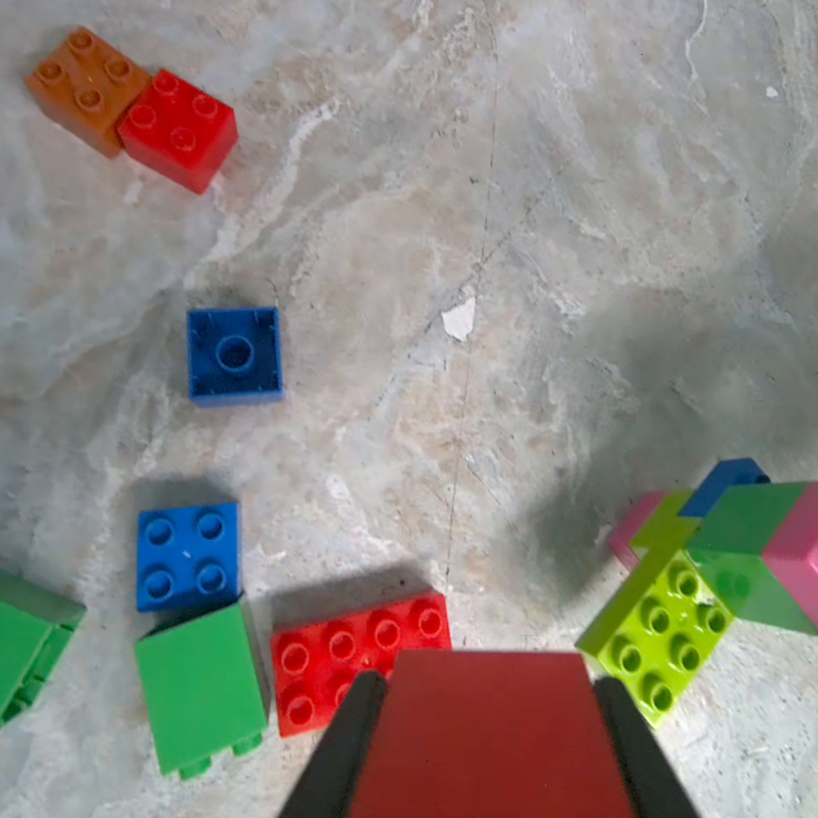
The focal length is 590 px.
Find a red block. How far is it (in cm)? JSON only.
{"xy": [488, 780], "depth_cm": 7.0}
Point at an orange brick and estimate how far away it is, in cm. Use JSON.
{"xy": [87, 82], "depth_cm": 22.8}
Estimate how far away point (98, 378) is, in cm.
22.4
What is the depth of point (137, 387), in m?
0.227
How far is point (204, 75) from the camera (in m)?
0.259
